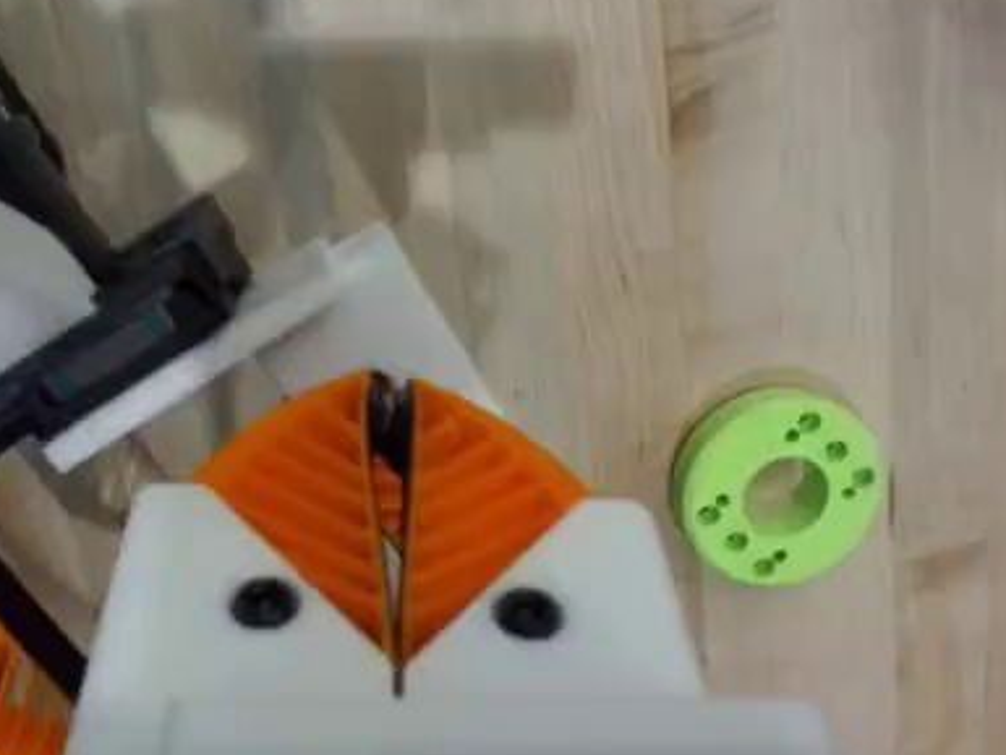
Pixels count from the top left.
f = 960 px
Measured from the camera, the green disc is 42.7 centimeters away.
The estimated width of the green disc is 9.0 centimeters.
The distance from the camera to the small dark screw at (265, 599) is 14.0 centimeters.
